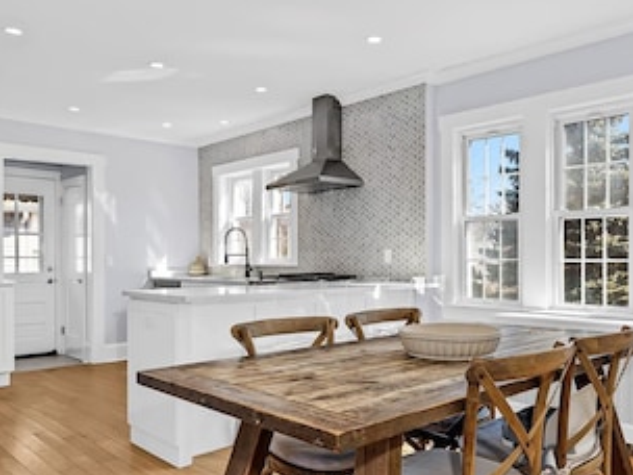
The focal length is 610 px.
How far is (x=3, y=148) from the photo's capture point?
6.27 metres

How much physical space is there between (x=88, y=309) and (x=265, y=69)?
11.8ft

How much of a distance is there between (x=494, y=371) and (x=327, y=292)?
2.69m

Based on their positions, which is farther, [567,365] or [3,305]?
[3,305]

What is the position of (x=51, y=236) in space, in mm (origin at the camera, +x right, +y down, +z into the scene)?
(-3079, 8, 7415)

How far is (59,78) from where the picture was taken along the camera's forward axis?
16.7ft

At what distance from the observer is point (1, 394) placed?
5.24 meters

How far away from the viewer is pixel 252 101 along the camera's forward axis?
578cm

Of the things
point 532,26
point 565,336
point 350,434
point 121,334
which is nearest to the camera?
point 350,434

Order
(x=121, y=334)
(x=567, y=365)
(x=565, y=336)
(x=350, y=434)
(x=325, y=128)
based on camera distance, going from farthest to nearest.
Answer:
(x=121, y=334)
(x=325, y=128)
(x=565, y=336)
(x=567, y=365)
(x=350, y=434)

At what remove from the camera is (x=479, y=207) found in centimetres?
458

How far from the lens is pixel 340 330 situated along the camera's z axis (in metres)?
4.11

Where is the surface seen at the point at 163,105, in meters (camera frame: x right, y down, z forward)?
(-1.41, -1.23, 5.92)

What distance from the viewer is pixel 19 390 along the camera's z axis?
17.7 feet

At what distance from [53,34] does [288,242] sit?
2943mm

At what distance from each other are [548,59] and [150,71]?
118 inches

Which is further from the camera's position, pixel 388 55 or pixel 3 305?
pixel 3 305

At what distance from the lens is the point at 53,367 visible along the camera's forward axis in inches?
255

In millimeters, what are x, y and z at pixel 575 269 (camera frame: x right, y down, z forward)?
(1744, 221, 3956)

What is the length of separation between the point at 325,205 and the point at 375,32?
211 centimetres

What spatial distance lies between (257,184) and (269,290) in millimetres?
3111

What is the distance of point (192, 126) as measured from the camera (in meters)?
6.75
